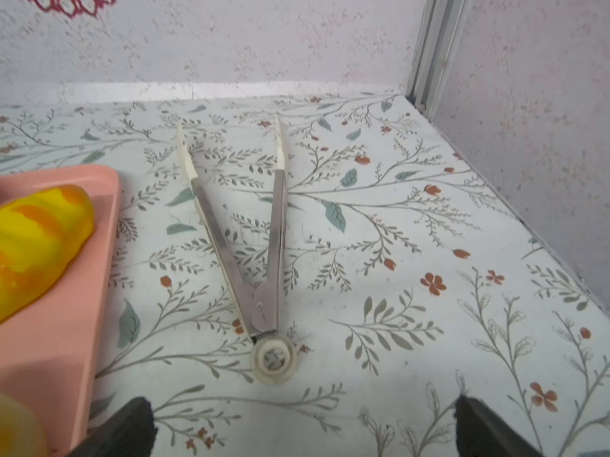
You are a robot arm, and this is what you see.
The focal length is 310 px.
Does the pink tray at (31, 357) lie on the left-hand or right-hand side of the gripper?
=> Left
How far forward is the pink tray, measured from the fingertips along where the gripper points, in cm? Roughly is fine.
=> 6 centimeters
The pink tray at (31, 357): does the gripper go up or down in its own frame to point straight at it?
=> Down
